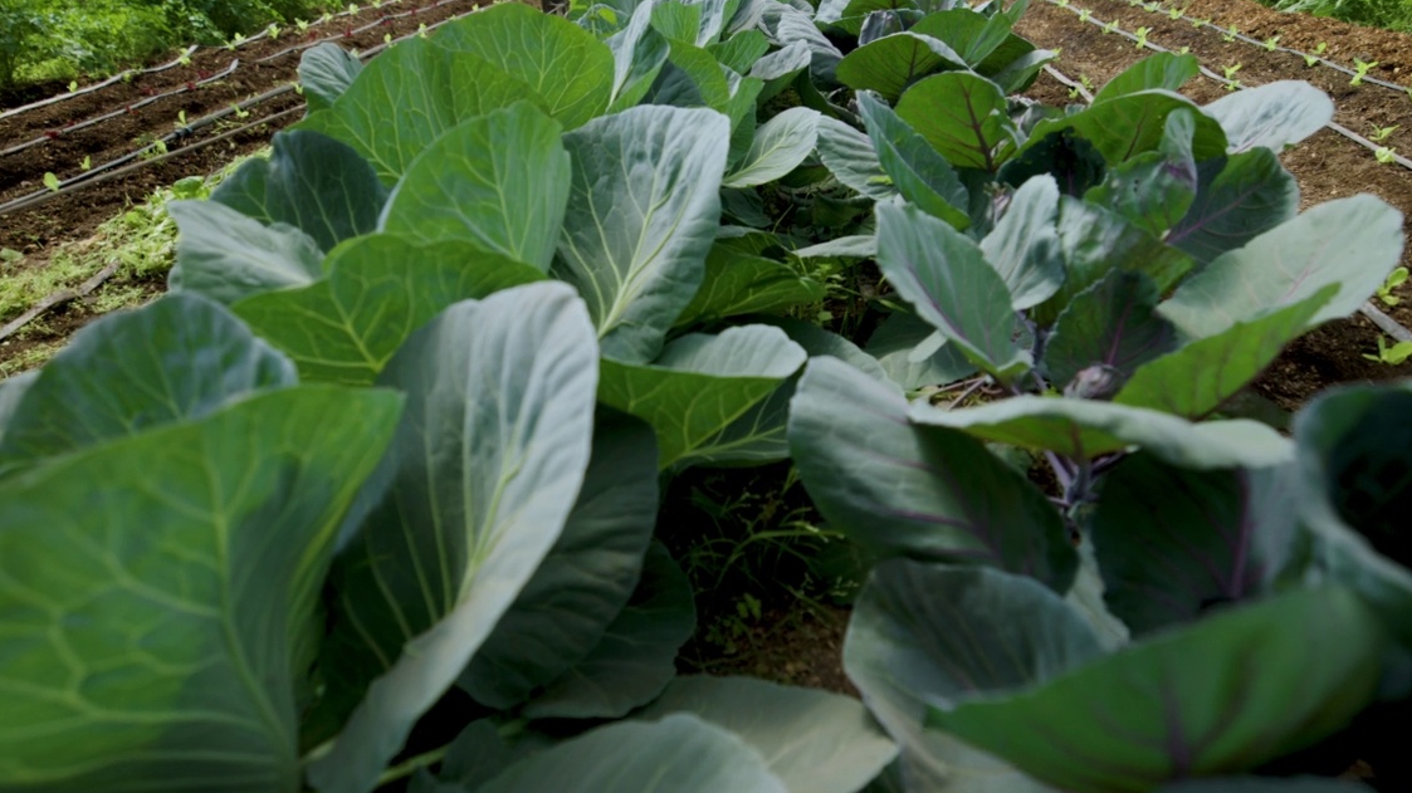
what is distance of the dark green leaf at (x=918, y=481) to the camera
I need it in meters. It's roughly 0.584 meters from the lens.
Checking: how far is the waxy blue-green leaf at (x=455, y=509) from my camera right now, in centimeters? The camera is 55.0 centimeters from the waxy blue-green leaf at (x=455, y=509).
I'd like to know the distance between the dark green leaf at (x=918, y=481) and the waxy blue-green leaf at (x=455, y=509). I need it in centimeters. It's about 25.7 centimeters.
